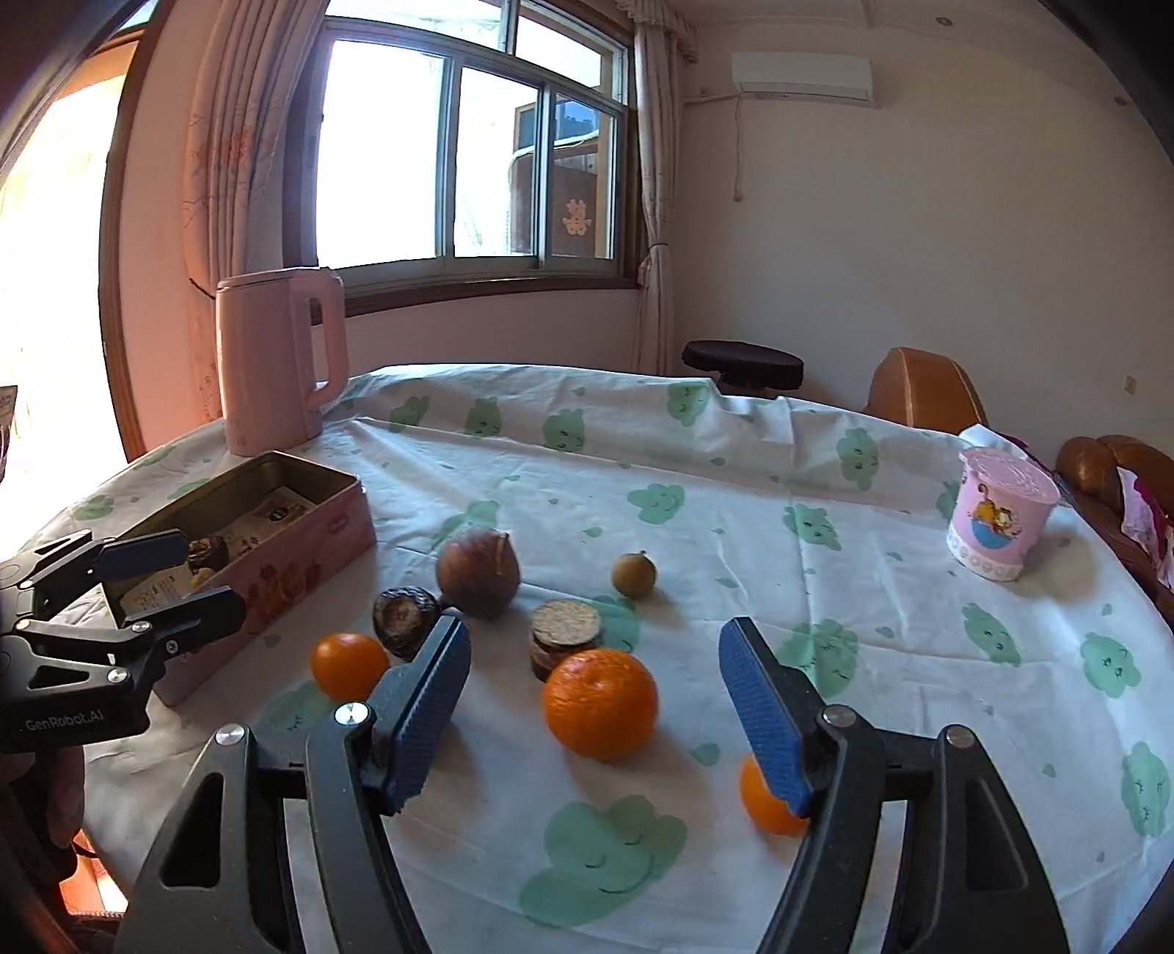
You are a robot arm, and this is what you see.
Operator: Rebuilding this photo as paper cutout layers, should the dull yellow-brown round fruit at pixel (633, 574) be placed in front of the orange at pixel (601, 693)?
Robot: No.
Operator: If a background remover erased everything farther away than the nearer of the orange at pixel (601, 693) and the dull yellow-brown round fruit at pixel (633, 574), would the orange at pixel (601, 693) survive?
Robot: Yes.
